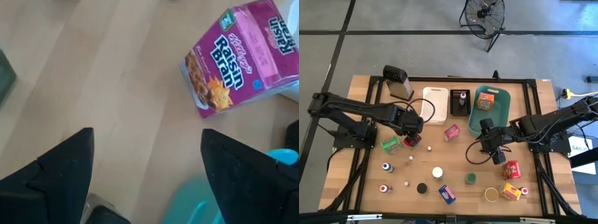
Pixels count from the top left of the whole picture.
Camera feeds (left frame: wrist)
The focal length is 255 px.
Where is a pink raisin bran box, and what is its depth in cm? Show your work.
Pixel: (246, 52)
Opposite edges: (224, 11), (256, 97)
Apparent size = sqrt((256 - 224)^2 + (97 - 11)^2) = 92 px
Physical size: about 7.2 cm
Depth = focal length * physical size / apparent size = 255 * 7.2 / 92 = 20.0 cm
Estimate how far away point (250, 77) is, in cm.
19.6
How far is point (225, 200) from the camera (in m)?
0.086
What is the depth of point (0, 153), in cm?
24.3
